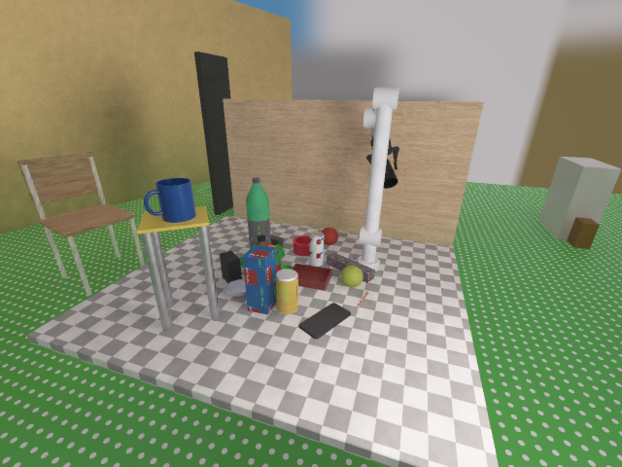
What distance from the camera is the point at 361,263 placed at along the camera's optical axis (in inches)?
44.61

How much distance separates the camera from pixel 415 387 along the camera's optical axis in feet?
2.251

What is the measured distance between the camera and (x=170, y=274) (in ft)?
3.640

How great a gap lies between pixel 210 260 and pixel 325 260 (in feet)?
1.709

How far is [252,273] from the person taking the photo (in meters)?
0.865

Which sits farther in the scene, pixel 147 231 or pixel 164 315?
pixel 164 315

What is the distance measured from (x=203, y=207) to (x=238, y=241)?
510 mm

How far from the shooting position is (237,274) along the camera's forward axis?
1.044 metres

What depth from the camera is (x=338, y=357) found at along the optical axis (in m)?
0.764

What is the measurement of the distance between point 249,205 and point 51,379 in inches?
51.21

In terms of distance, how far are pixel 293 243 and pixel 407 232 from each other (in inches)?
22.88

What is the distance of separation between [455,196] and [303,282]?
2.616ft

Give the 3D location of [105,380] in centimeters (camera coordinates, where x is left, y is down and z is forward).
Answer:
(96.6, 69.2, 144.3)

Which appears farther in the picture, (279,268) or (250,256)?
(279,268)

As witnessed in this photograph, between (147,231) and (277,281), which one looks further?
(277,281)

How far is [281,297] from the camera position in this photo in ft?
2.910

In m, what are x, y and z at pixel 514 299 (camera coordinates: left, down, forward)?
(-1.366, 0.440, 2.061)

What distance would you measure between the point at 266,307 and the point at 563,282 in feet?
7.876

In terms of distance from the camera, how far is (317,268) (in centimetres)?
111.9

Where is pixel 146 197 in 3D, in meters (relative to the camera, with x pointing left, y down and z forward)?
(0.388, -0.084, 0.725)

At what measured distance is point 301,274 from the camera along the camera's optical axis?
1.112m

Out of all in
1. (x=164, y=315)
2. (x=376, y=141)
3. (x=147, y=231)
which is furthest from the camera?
(x=376, y=141)

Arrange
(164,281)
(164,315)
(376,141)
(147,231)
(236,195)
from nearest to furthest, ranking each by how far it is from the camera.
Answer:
1. (147,231)
2. (164,315)
3. (164,281)
4. (376,141)
5. (236,195)
